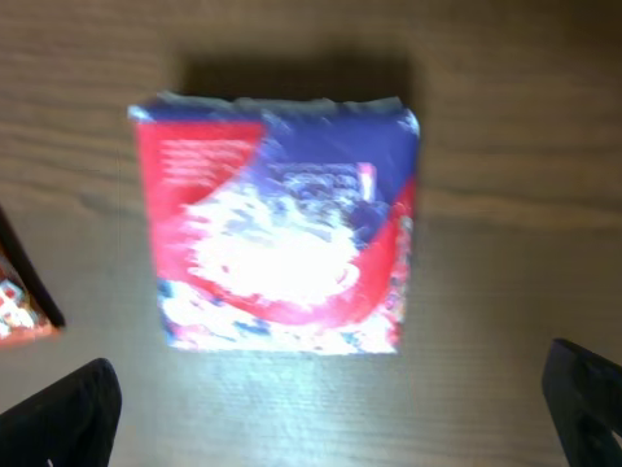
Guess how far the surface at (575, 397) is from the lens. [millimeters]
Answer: 82 mm
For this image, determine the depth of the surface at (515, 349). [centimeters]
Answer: 27.1 cm
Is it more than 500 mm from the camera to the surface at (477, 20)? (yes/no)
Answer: No
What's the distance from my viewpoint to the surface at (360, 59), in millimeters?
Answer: 228 mm
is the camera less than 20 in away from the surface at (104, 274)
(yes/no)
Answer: Yes
